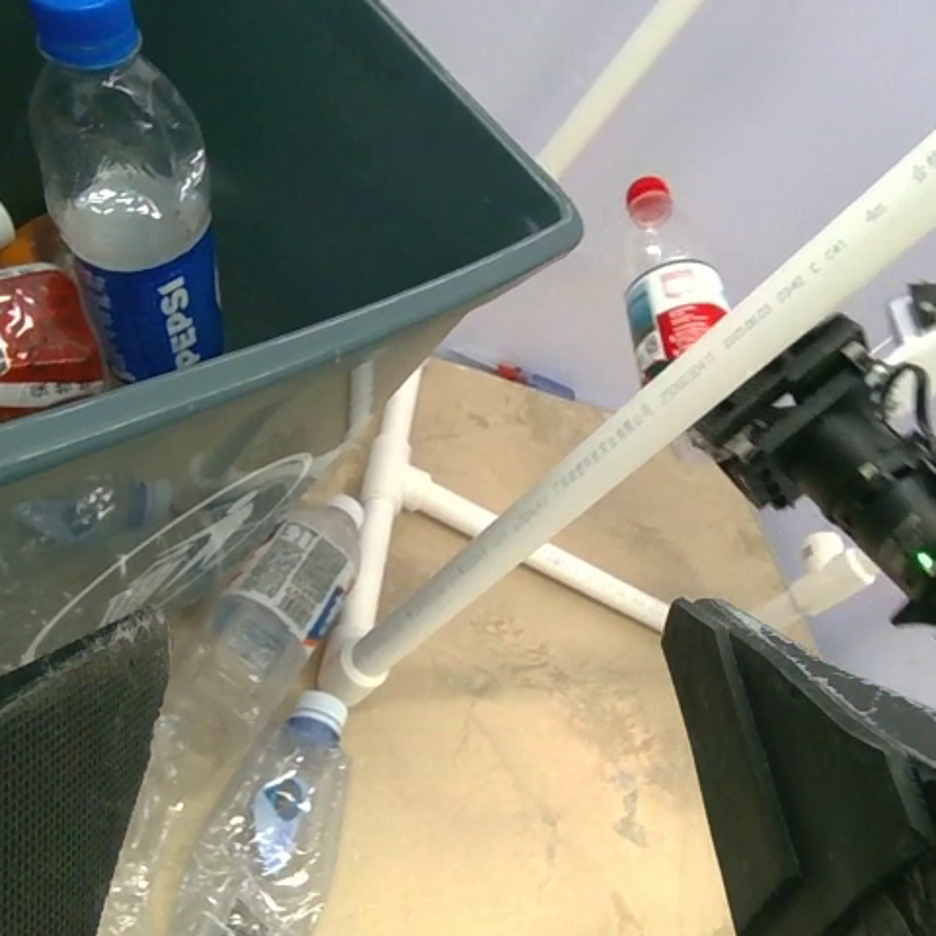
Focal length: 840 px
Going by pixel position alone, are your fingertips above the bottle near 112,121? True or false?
False.
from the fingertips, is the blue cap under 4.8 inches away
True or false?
false
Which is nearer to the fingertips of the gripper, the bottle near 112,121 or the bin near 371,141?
The bottle is nearest.
